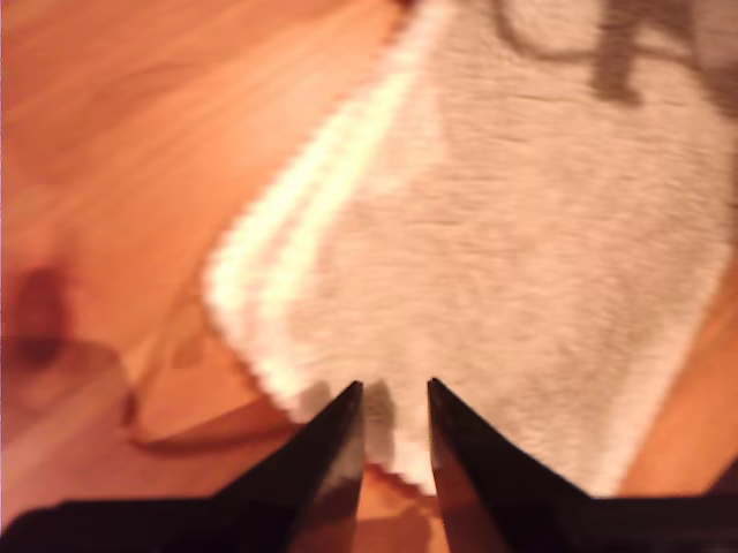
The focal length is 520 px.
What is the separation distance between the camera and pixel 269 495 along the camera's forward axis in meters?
0.080

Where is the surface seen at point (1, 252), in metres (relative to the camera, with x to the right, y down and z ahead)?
(-0.103, -0.009, 0.142)

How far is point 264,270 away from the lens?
0.531 feet

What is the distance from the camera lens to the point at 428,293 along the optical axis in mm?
177

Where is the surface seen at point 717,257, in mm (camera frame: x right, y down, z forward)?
(136, -12, 213)

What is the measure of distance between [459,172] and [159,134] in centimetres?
9.5

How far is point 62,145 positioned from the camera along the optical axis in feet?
0.479

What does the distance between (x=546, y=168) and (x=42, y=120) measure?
0.523 feet

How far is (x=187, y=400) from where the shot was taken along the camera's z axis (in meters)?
0.156

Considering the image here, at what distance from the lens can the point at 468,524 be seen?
0.092m

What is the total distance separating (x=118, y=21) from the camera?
0.149 metres

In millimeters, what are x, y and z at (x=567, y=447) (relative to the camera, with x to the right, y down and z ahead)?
(69, 60, 194)

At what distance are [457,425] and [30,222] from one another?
12.7 centimetres

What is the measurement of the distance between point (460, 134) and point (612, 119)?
6.2 centimetres

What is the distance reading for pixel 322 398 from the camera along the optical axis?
0.167 metres

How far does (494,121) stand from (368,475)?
0.420 ft

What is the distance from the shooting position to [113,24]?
0.488ft

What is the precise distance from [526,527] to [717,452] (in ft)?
0.651

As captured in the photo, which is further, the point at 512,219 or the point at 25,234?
the point at 512,219
